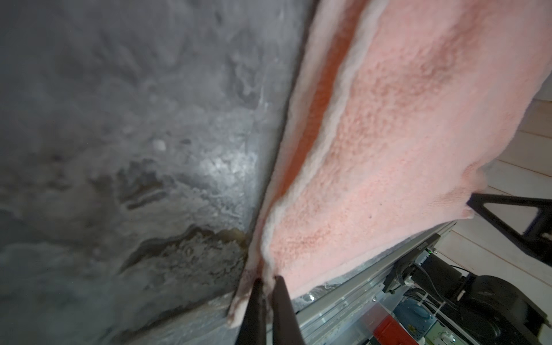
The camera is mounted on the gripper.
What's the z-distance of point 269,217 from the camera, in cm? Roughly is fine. About 8 centimetres.
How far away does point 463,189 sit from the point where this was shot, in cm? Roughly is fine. It's 24 centimetres away.
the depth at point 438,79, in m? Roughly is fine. About 0.07 metres from the camera.
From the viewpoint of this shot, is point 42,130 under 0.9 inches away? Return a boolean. false
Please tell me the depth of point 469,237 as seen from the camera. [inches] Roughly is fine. 22 inches or so.
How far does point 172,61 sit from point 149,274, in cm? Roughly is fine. Best guess: 6 centimetres.
